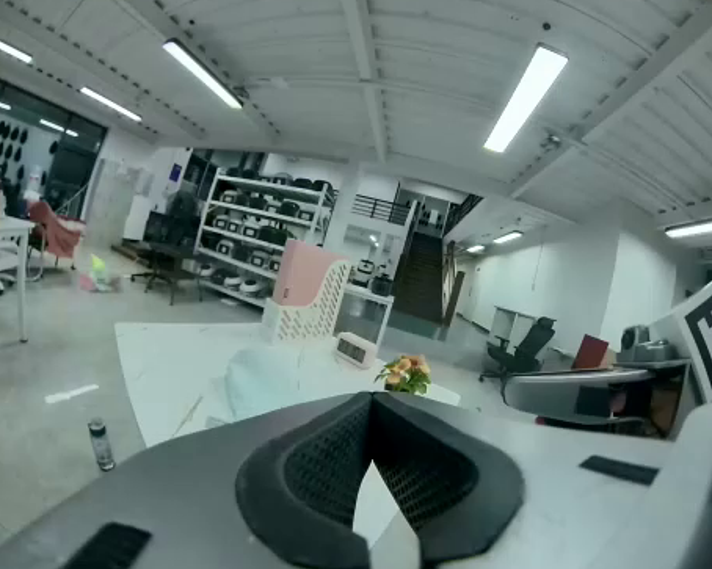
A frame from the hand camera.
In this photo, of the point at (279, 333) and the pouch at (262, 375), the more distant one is the point at (279, 333).
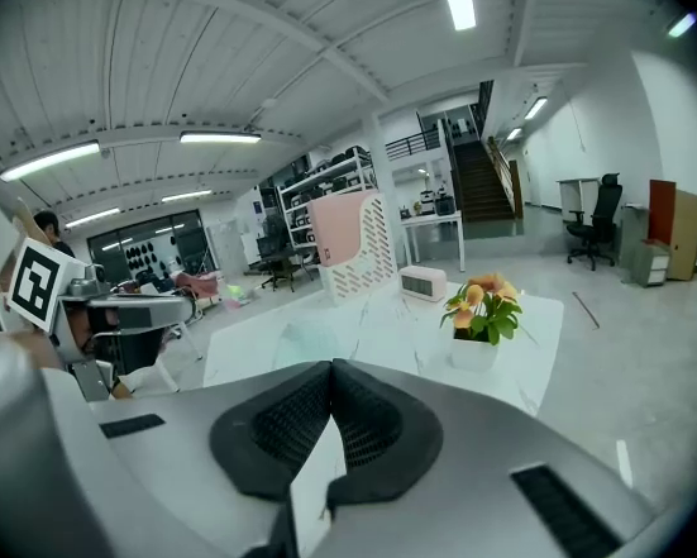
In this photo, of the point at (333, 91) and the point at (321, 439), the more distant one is the point at (333, 91).
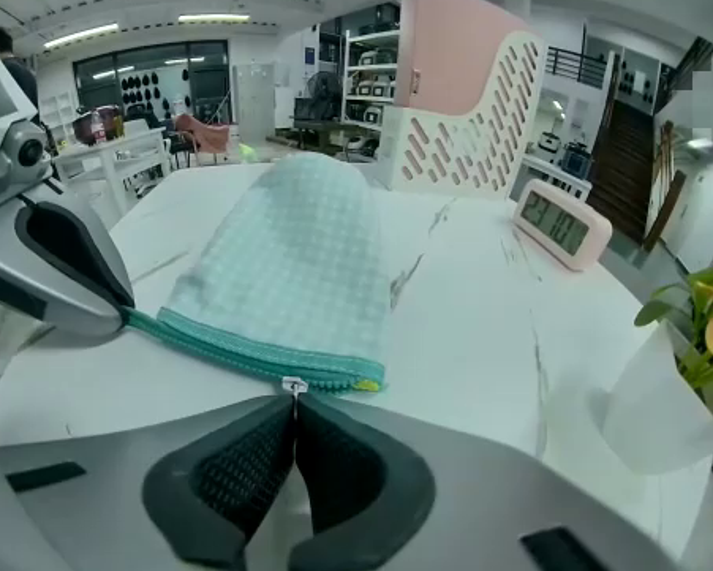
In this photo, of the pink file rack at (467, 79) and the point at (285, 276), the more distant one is the pink file rack at (467, 79).
